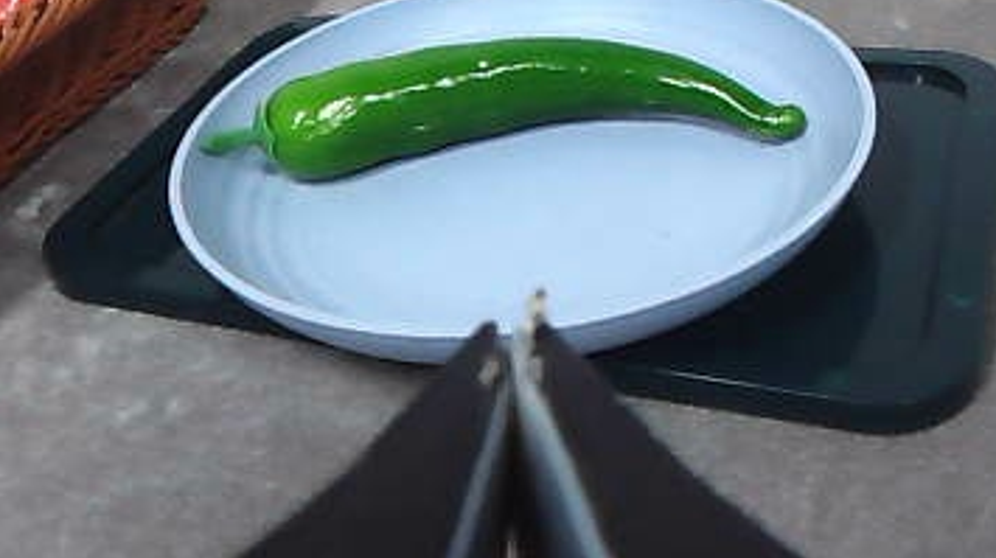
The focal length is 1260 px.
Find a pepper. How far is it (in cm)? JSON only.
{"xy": [492, 96], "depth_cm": 38.1}
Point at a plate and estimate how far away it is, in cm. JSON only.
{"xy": [688, 214], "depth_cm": 34.6}
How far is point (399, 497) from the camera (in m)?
0.091
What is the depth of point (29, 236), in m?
0.391
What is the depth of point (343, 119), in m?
0.370
